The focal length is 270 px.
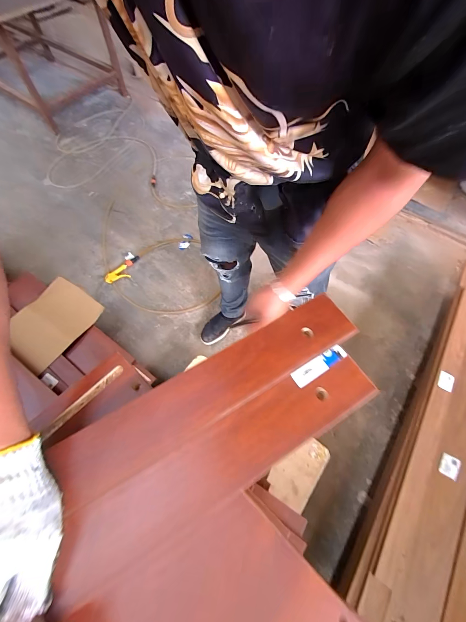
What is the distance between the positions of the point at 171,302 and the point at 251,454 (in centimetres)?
111.7

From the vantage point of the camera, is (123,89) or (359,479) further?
(123,89)

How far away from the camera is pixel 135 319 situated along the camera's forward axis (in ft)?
4.20

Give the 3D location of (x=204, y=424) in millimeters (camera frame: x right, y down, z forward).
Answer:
(-28, 110, 260)

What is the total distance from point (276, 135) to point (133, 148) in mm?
1908

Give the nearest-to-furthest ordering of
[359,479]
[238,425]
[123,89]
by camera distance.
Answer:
[238,425] → [359,479] → [123,89]

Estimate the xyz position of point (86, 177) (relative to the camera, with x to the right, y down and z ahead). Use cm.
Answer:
(-93.6, -85.2, 172.2)

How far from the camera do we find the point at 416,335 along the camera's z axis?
1234 millimetres

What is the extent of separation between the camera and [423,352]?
3.872ft

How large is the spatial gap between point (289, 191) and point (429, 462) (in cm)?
88.2

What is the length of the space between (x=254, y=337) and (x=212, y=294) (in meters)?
1.02

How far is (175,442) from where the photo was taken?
0.25 m

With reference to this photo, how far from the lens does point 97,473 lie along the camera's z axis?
243 mm

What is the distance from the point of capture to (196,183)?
1.960 feet

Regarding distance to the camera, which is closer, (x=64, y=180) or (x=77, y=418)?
(x=77, y=418)

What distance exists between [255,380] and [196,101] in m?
0.29

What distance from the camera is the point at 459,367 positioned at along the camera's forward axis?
3.075ft

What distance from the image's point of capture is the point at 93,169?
1.76 metres

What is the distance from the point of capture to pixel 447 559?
69.1cm

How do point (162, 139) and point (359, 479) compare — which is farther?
point (162, 139)

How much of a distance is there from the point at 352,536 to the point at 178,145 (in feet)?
7.14

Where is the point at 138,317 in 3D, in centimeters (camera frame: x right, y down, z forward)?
(-45.0, 3.0, 128.4)

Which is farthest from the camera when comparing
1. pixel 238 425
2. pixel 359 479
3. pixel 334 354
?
pixel 359 479
